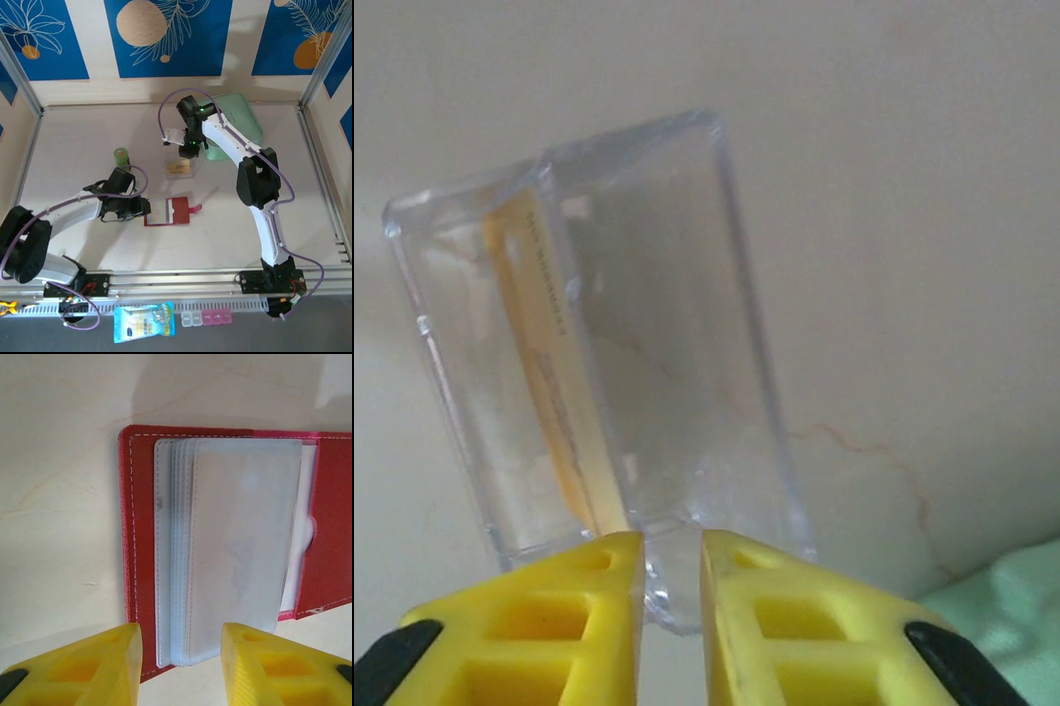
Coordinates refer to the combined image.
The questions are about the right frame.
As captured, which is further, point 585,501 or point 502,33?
point 585,501

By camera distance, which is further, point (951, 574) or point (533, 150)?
point (951, 574)

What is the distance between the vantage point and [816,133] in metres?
0.16

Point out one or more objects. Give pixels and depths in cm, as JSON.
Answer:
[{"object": "box", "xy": [685, 324], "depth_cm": 16.2}, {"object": "tan card", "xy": [538, 339], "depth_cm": 16.0}]

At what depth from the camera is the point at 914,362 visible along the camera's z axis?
182mm

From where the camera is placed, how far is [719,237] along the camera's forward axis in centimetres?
16.4

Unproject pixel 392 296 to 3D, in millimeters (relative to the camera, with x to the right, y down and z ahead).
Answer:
(-87, -16, 153)

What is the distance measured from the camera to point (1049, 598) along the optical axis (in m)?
0.15

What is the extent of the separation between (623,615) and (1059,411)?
177 millimetres

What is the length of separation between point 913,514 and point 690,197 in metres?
0.12

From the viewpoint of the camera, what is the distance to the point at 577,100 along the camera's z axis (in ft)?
0.50

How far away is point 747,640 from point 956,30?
17.0 centimetres

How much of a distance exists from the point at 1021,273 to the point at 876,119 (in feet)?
0.21

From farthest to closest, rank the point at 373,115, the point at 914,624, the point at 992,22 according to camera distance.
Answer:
the point at 992,22 → the point at 373,115 → the point at 914,624

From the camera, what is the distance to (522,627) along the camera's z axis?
70mm

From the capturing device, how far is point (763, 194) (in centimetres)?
16.4

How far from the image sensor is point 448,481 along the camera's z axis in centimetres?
16.6

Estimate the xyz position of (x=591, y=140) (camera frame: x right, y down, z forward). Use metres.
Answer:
(-0.031, -0.057, 0.153)
